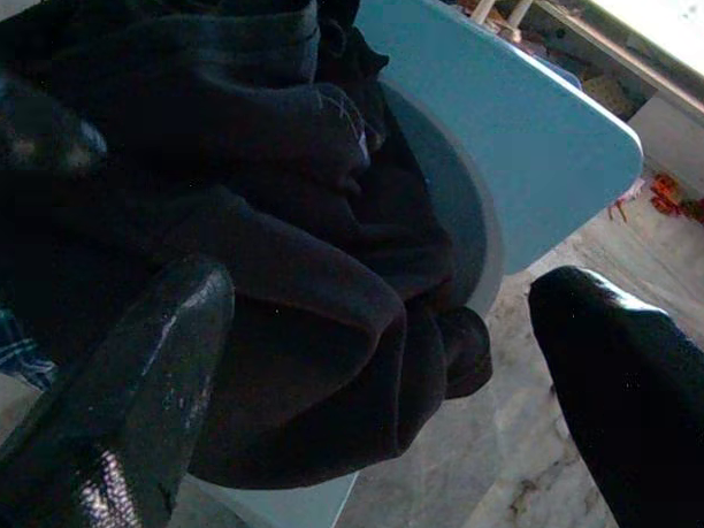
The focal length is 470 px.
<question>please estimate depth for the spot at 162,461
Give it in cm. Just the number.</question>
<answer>6.7</answer>
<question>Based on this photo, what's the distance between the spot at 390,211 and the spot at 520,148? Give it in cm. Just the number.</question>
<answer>23.2</answer>
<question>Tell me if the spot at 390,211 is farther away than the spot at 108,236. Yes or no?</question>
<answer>Yes.</answer>
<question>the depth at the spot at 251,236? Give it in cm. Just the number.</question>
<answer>14.7</answer>
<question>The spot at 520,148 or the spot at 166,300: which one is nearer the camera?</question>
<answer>spot at 166,300</answer>
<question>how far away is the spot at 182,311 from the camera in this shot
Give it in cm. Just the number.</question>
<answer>7.4</answer>
